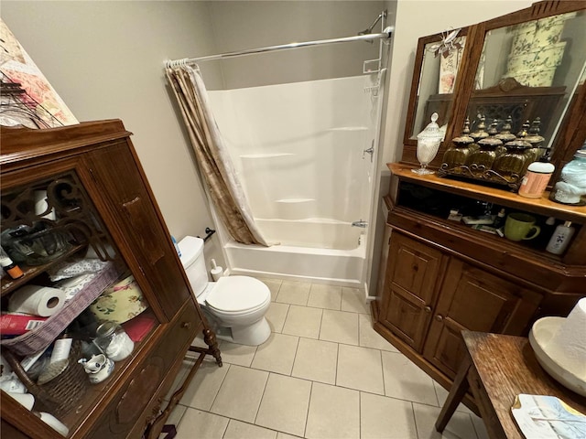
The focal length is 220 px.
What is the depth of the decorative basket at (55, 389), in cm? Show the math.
Edge pixels: (2, 355), (82, 355)
Actual size ~ 25.0 cm
Apparent size = 82 - 2 = 80 px
Depth = focal length * actual size / apparent size = 220 * 25.0 / 80 = 68.8 cm
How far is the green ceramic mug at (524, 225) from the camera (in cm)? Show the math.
Edge pixels: (503, 228), (540, 228)
Actual size ~ 14.1 cm
Apparent size = 540 - 503 = 37 px
Depth = focal length * actual size / apparent size = 220 * 14.1 / 37 = 83.8 cm
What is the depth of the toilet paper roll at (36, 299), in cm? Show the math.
Edge pixels: (9, 298), (64, 304)
Actual size ~ 15.2 cm
Apparent size = sqrt((64 - 9)**2 + (304 - 298)**2) = 55 px
Depth = focal length * actual size / apparent size = 220 * 15.2 / 55 = 60.8 cm
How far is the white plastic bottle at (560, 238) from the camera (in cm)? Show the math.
Edge pixels: (569, 221), (552, 254)
Actual size ~ 12.6 cm
Apparent size = sqrt((569 - 552)**2 + (254 - 221)**2) = 37 px
Depth = focal length * actual size / apparent size = 220 * 12.6 / 37 = 74.9 cm
